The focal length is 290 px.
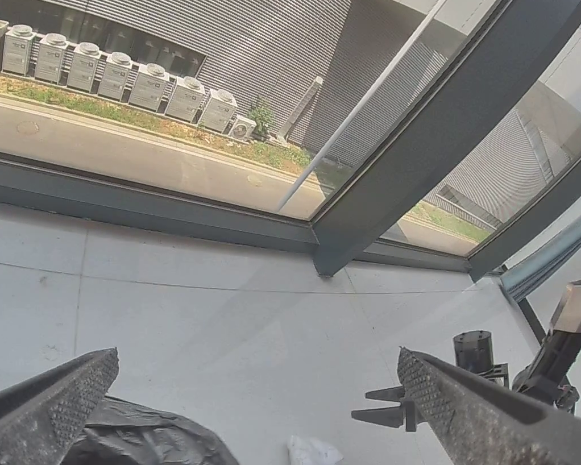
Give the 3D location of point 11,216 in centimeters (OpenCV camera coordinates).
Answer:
(-52.8, -2.1, 41.2)

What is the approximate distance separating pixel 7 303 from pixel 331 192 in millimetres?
812

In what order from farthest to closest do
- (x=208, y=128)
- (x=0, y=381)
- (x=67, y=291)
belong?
(x=208, y=128) → (x=67, y=291) → (x=0, y=381)

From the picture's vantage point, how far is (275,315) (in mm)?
692

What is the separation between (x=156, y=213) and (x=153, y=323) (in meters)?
0.237

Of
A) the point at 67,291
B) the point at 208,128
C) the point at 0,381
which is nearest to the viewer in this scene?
the point at 0,381

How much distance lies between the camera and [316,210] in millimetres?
906

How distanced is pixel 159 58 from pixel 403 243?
1190 millimetres

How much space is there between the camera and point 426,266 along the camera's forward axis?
1.425 meters

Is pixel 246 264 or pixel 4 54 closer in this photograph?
pixel 4 54

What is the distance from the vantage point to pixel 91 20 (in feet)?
1.082

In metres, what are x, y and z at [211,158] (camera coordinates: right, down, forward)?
(-0.175, -0.166, 0.634)

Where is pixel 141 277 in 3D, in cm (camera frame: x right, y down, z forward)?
(-29.2, 9.2, 53.8)

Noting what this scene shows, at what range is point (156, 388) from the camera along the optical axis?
431mm

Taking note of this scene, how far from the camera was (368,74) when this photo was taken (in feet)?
1.951

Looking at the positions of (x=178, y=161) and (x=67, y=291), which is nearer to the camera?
(x=67, y=291)

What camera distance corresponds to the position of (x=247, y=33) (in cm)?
44.8

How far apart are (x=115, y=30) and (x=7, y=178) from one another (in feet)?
1.143

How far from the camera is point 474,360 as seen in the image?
35.1 centimetres

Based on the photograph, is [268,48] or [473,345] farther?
[268,48]

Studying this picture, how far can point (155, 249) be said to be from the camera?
0.596 metres

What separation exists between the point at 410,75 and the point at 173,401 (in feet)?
2.733

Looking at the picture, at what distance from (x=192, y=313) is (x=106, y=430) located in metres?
0.384
